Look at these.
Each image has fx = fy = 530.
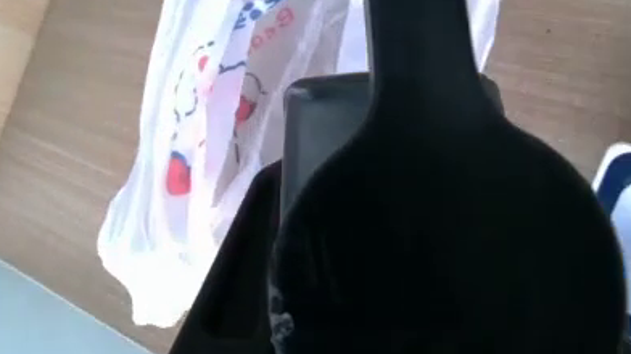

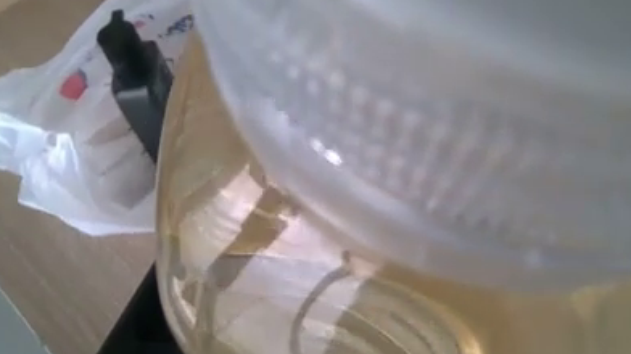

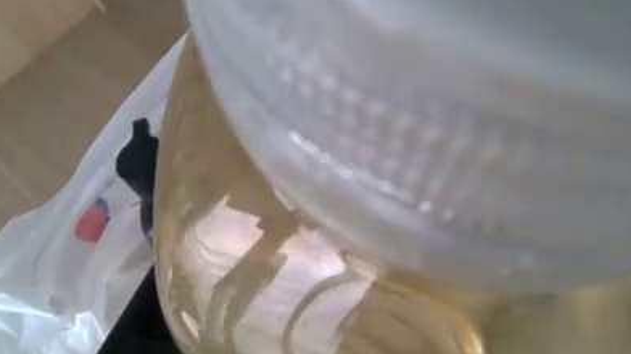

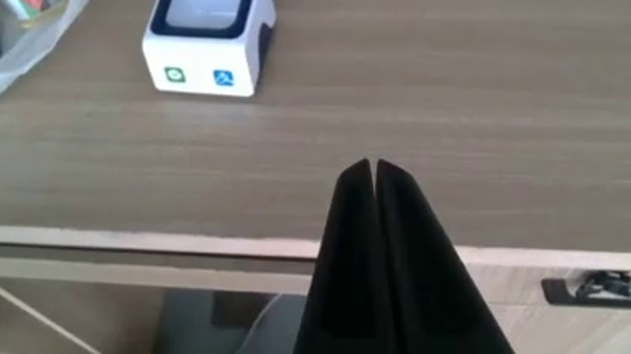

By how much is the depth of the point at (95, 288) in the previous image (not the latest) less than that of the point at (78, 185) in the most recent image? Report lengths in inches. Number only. 4.9
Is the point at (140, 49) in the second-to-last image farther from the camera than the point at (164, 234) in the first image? Yes.
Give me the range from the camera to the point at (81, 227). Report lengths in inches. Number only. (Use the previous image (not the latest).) 12.6
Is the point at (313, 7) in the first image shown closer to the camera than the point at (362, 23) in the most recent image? Yes.
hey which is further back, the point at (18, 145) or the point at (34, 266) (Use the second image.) point at (34, 266)
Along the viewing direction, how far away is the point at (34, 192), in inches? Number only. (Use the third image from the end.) 15.8
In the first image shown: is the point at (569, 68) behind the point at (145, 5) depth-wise No.
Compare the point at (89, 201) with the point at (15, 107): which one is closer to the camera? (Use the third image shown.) point at (89, 201)
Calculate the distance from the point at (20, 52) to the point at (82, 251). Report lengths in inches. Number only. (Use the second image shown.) 12.6
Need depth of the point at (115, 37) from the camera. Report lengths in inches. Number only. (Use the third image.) 23.8
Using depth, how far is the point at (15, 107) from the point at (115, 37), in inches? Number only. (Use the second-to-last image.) 5.1
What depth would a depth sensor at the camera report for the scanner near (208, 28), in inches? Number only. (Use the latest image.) 18.3
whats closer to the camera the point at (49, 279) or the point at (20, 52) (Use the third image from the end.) point at (49, 279)
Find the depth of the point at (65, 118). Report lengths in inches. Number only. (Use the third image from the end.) 17.0
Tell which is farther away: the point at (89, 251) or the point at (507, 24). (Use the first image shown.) point at (89, 251)
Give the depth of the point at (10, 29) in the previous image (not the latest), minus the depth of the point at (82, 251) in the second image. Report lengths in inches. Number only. 4.3
